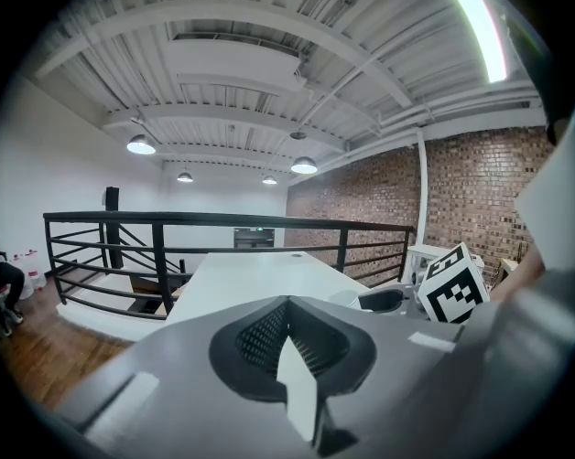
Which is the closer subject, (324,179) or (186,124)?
(186,124)

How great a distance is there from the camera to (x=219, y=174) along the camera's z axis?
5.056m

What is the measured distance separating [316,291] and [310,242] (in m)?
4.197

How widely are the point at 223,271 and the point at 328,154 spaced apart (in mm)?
4124

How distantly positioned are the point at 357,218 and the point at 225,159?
16.192 feet

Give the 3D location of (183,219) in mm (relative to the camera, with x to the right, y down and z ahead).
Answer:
(-626, -56, 718)

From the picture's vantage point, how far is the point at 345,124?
90.65 inches

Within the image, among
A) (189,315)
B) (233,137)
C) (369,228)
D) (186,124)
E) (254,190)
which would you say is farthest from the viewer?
(254,190)

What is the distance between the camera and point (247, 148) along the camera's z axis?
12.743 ft

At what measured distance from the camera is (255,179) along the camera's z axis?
5.614 meters

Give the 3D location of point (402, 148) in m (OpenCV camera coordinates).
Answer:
(2.027, -1.422, 1.803)

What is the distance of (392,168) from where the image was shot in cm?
203.9

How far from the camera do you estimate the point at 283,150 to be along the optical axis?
3912mm

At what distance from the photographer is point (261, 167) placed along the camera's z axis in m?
5.550

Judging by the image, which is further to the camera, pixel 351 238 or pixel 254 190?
pixel 254 190

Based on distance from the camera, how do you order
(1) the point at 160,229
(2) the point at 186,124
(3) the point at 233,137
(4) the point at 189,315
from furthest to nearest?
1. (3) the point at 233,137
2. (2) the point at 186,124
3. (1) the point at 160,229
4. (4) the point at 189,315

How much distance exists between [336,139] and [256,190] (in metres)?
3.853

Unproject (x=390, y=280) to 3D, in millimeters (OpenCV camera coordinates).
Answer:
(1465, 730, 1645)

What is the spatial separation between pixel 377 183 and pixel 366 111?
1.332 m

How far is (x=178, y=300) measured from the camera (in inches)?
11.31

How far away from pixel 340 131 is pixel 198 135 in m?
3.626

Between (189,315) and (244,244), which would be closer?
(189,315)

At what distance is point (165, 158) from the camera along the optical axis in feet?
12.993
